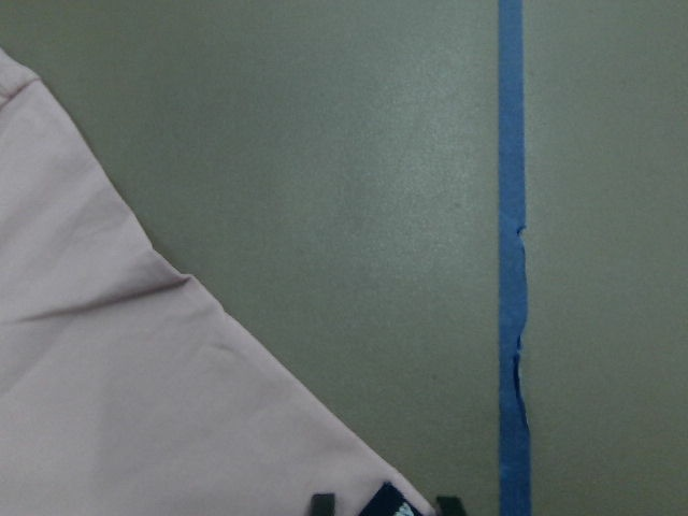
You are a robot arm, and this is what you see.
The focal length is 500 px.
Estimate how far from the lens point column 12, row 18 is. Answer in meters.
Point column 12, row 18 is at a depth of 0.203 m.

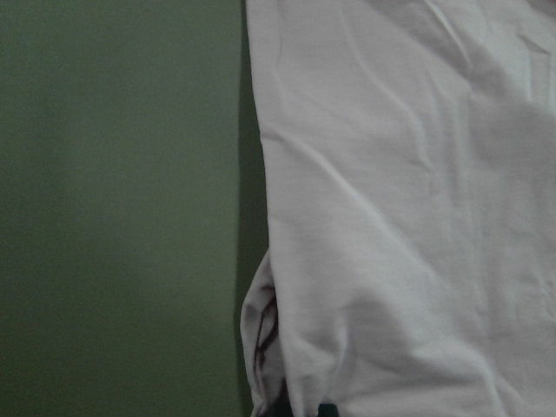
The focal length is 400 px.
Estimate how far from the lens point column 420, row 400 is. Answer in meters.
Point column 420, row 400 is at a depth of 0.166 m.

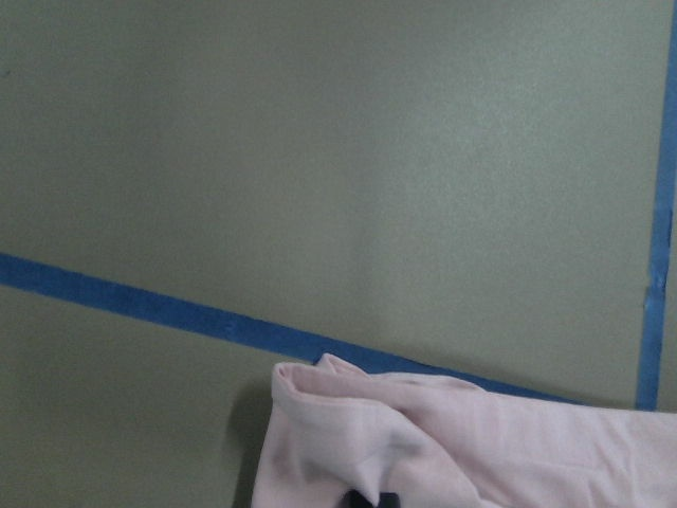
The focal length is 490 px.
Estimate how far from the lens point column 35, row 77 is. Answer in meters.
Point column 35, row 77 is at a depth of 0.175 m.

